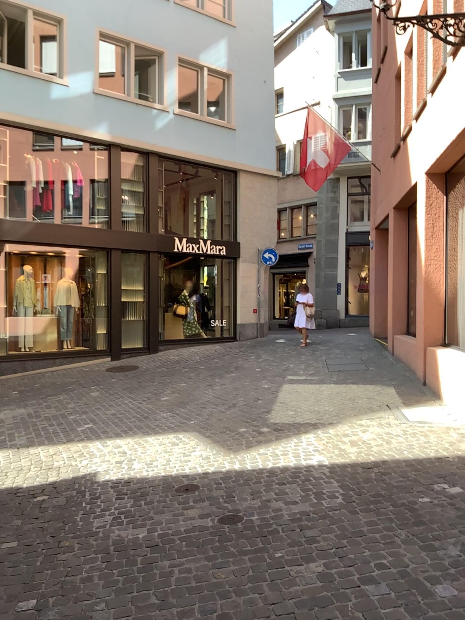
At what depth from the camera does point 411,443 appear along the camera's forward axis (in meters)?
4.92

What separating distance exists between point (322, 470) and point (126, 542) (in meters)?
1.80

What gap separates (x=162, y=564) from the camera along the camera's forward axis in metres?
2.96

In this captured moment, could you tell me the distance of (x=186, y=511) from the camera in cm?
372

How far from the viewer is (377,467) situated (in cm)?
432

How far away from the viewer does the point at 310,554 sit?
294 centimetres

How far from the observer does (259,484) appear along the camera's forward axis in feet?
13.6

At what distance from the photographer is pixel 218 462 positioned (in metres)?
4.83

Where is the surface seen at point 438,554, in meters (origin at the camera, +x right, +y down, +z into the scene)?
(1.13, 1.36, 2.86)

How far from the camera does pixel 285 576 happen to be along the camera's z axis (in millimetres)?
2723

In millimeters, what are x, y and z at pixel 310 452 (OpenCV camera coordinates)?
(720, 1362, 4863)

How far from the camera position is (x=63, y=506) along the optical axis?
4.00m

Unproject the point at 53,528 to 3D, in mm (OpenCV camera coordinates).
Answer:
(-1256, 1532, 3602)

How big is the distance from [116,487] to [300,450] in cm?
174
